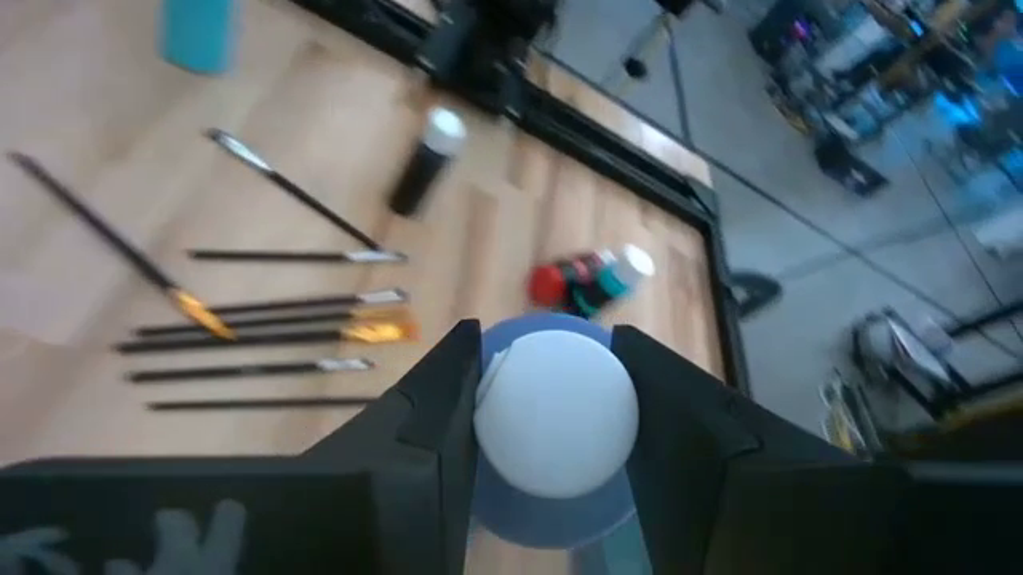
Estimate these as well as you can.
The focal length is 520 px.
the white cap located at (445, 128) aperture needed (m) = 0.03
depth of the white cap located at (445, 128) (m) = 0.38
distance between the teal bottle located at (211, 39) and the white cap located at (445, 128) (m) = 0.20
